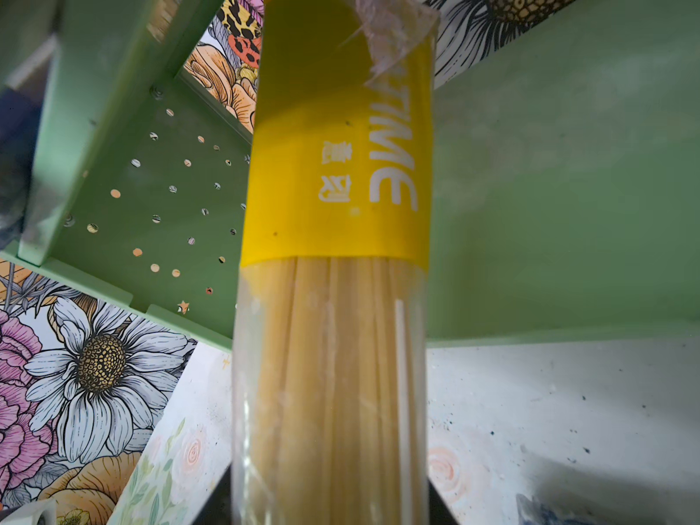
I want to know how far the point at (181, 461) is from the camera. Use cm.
roughly 42.9 centimeters
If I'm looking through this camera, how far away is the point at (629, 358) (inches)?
roughly 7.8 inches
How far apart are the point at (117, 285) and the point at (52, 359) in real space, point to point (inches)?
roughly 19.7 inches
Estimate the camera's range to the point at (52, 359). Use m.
roughly 0.477 meters
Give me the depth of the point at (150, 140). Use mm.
roughly 233 millimeters
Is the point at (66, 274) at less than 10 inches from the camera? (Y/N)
Y
